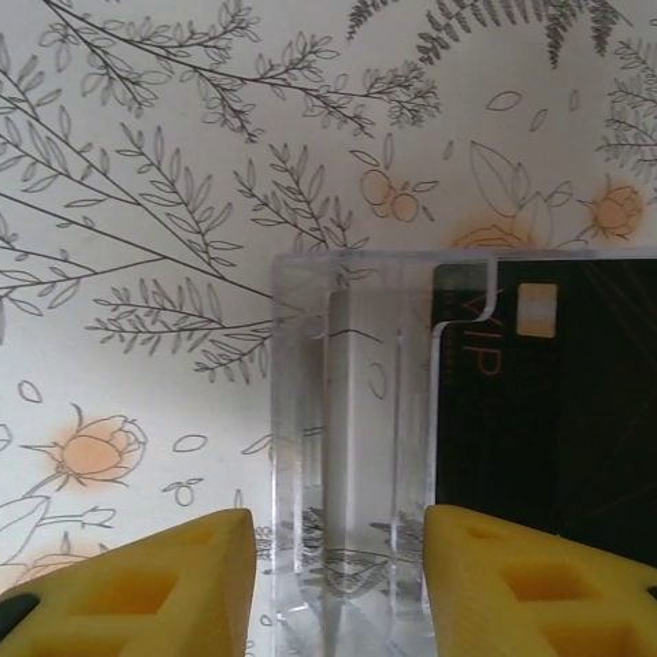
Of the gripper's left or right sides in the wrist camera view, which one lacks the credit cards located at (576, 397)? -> left
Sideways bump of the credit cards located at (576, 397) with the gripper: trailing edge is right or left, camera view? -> left
